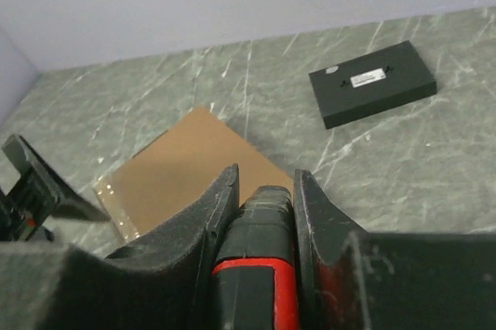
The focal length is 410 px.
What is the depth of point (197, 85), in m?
0.721
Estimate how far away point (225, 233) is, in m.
0.099
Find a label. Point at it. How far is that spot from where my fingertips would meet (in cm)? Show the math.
Where the fingertips would meet: pixel (270, 178), depth ≈ 14.9 cm
Label: pixel (373, 75), depth ≈ 57.0 cm
Forward = object depth − fingertip depth = 57.0 − 14.9 = 42.1 cm
Right of the fingertips ≈ 12.9 cm
Down from the fingertips ≈ -9.2 cm
Distance = √(forward² + right² + down²) = √(42.1² + 12.9² + (-9.2)²) = 45.0 cm
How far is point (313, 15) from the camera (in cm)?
70.9
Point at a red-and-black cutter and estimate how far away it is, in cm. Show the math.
Pixel: (253, 280)
Edge pixels: (213, 269), (293, 269)
Apparent span = 293 − 213 = 80 px
Real span ≈ 1.6 cm
Depth = focal length × real span ÷ apparent span = 410 × 1.6 ÷ 80 = 8.2 cm
